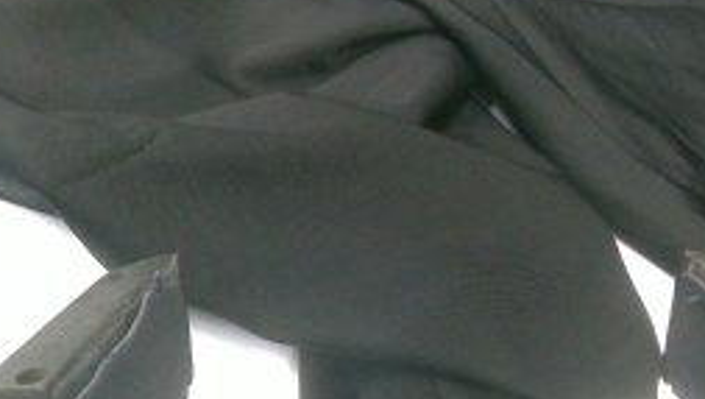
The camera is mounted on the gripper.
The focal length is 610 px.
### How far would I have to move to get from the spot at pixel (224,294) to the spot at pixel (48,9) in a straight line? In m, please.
0.144 meters

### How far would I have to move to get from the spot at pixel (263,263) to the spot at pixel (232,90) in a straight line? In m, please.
0.089 meters

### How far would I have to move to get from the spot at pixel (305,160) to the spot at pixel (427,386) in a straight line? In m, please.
0.058 meters

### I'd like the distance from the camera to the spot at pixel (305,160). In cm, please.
14.2 centimeters

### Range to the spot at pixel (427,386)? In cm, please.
12.7 centimeters

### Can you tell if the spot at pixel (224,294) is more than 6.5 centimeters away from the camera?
yes

